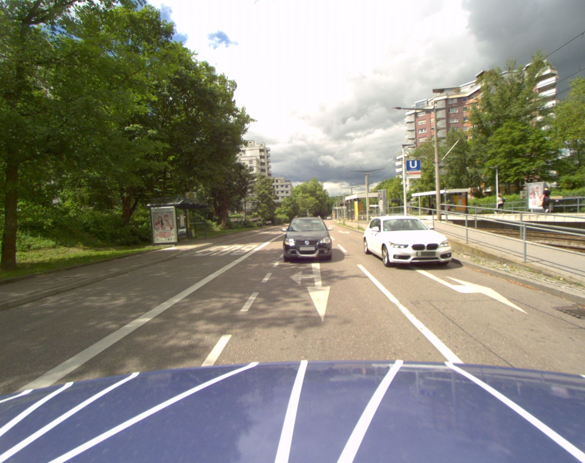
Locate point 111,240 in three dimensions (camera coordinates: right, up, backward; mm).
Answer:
(-11307, -532, -18210)

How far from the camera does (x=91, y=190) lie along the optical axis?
17945 millimetres

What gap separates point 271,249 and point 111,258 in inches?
268

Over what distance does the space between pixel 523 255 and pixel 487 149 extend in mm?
55680

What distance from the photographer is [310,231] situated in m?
12.1

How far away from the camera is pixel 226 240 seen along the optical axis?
19391 mm

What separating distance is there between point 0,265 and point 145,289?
6.48m

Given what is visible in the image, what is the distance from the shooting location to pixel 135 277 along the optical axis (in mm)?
8646

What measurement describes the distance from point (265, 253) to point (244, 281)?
565 centimetres

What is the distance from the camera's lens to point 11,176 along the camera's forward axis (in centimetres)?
960

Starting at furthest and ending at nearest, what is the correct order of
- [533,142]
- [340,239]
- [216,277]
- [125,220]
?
[533,142]
[125,220]
[340,239]
[216,277]

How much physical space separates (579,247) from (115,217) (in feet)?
88.1

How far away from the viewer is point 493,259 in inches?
282

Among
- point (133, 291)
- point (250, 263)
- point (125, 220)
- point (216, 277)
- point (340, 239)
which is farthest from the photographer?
point (125, 220)

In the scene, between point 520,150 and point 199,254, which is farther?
point 520,150

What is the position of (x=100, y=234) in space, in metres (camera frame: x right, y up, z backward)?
(-11.87, -0.15, -18.06)

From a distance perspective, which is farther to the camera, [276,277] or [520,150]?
[520,150]

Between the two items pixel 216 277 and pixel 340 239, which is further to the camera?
pixel 340 239

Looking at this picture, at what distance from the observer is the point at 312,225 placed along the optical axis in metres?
10.2

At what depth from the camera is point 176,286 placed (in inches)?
287

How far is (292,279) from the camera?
7450 mm

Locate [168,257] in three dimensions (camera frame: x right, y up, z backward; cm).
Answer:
(-521, -109, -1214)

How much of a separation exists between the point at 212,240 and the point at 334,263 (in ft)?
43.0
